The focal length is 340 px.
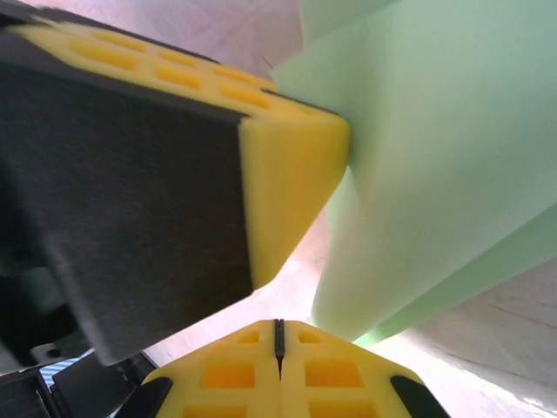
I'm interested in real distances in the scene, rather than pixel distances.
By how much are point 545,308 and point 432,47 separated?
0.183ft

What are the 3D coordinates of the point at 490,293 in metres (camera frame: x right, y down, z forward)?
(0.047, 0.018, 0.074)

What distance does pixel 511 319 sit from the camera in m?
0.073

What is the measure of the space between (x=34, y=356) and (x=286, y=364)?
0.051m

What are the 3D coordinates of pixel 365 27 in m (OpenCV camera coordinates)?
(0.019, -0.039, 0.072)

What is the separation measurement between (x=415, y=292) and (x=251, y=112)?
0.060m

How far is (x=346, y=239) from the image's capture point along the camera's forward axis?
0.306 ft

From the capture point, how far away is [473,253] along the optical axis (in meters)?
0.072

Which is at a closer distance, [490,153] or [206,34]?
[490,153]

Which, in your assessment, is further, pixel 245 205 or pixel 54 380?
pixel 54 380

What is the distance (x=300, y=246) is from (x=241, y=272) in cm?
5.0

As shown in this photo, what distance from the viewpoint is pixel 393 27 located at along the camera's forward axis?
2.67 inches

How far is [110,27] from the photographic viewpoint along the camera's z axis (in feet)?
0.251

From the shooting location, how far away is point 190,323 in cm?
6.8

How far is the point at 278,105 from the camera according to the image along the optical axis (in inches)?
2.61

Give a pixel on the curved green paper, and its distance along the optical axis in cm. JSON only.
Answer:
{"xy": [435, 157], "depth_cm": 7.0}

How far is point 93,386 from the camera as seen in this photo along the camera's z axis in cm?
31.6

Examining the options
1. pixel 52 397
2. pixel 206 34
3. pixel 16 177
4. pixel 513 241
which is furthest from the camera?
pixel 52 397
